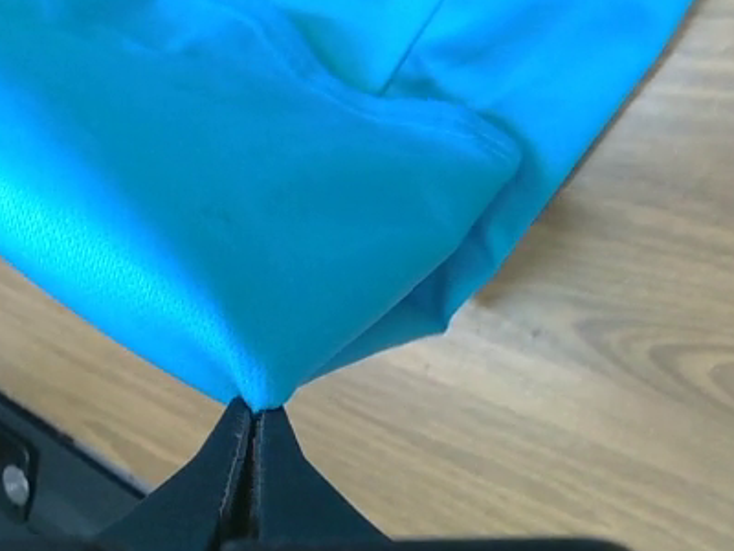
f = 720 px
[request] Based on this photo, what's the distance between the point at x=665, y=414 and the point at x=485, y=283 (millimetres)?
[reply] 85
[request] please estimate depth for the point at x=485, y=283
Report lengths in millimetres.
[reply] 311
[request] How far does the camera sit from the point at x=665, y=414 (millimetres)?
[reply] 282
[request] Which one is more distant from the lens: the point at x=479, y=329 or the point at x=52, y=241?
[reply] point at x=479, y=329
